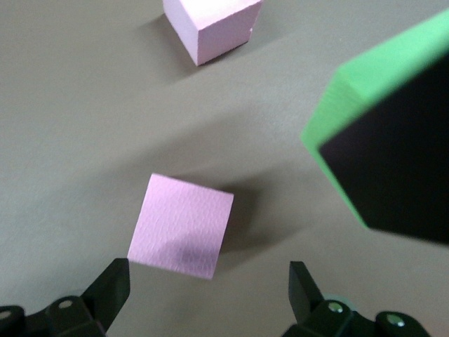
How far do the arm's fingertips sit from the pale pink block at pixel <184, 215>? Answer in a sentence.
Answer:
I estimate 0.04 meters.
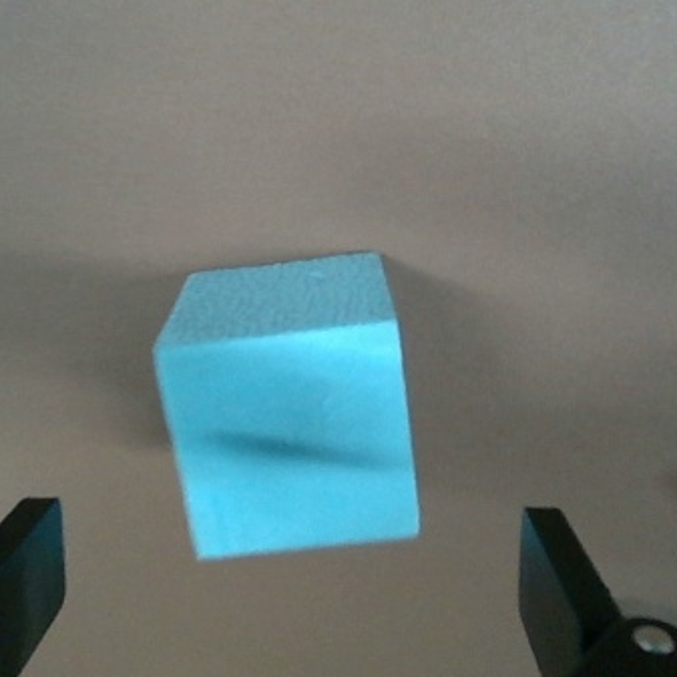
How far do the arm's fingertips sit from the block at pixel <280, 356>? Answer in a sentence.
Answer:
I estimate 0.04 meters.
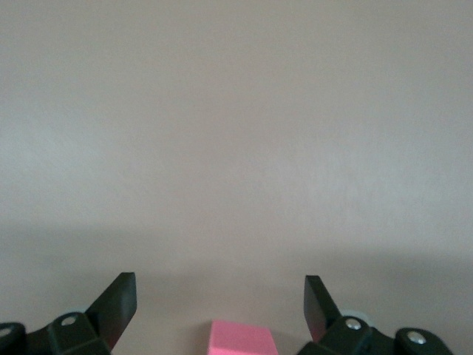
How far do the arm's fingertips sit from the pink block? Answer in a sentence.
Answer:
I estimate 0.13 meters.
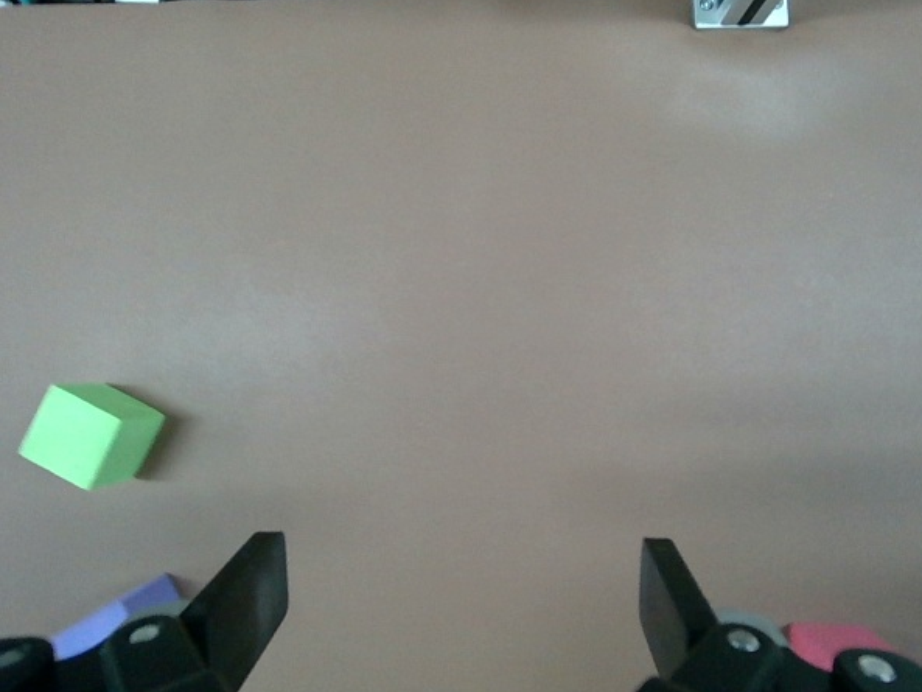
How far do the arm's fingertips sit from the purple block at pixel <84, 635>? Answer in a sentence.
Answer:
I estimate 0.43 meters.
